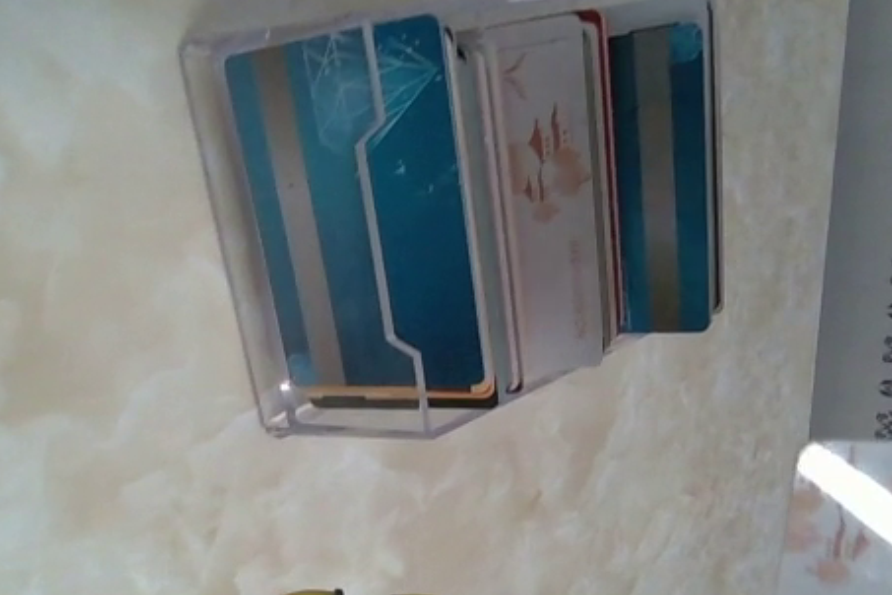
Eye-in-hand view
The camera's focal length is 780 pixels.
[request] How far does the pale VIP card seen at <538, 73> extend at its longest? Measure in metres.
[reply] 0.089 m.
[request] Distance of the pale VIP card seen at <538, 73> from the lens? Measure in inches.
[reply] 7.4 in.
